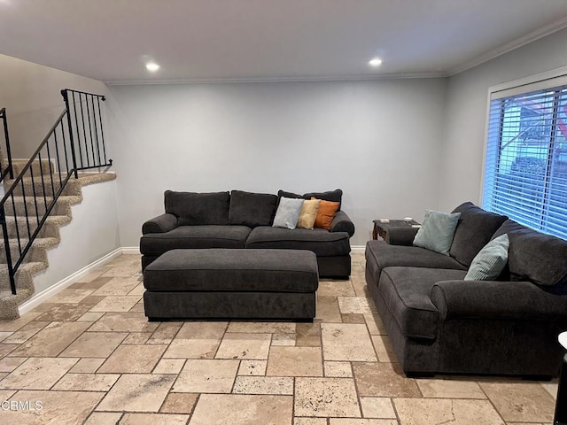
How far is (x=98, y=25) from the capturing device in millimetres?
2680

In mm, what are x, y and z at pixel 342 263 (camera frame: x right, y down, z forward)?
(653, 565, 4266)

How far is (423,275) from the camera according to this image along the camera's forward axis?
2.95 m

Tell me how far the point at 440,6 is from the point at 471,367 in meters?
2.28

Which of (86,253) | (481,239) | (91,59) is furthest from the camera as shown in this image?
(86,253)

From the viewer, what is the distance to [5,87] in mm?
5211

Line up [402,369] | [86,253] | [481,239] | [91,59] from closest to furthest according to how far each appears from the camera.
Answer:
1. [402,369]
2. [481,239]
3. [91,59]
4. [86,253]

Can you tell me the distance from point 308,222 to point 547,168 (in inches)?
94.6

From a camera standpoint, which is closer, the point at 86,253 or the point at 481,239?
the point at 481,239

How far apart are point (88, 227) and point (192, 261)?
6.99 feet

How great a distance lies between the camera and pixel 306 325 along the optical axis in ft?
10.7

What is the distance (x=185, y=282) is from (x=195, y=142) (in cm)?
261

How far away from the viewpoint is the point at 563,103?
9.37ft

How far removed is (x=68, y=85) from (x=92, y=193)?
1594mm

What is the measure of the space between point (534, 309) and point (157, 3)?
9.47 ft

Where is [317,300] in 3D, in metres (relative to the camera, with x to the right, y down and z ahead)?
(0.33, 0.87, 3.78)

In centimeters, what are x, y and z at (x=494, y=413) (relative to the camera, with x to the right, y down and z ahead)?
(119, 114, 217)

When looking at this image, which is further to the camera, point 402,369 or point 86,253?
point 86,253

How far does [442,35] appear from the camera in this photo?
3092mm

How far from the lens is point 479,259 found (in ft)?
8.84

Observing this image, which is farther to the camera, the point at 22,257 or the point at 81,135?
the point at 81,135

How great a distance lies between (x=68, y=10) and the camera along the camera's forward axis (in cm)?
236

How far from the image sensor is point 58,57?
366 centimetres
